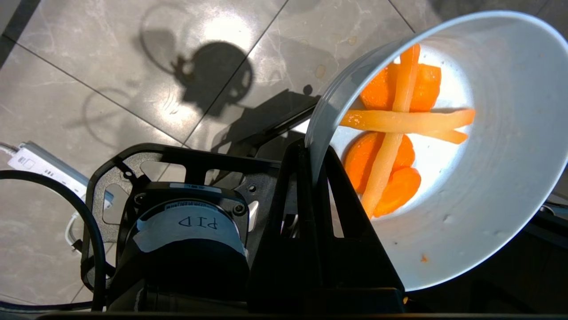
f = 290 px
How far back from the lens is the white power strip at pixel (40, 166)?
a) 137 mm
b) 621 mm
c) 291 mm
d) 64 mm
b)

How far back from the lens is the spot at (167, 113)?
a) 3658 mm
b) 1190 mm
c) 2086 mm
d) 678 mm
d)

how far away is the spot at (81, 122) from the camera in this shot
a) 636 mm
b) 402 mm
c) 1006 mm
a)

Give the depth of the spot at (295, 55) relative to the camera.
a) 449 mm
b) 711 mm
b)

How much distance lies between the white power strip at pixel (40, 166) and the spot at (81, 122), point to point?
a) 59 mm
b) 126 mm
b)

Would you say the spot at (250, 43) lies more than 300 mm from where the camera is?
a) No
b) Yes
b)

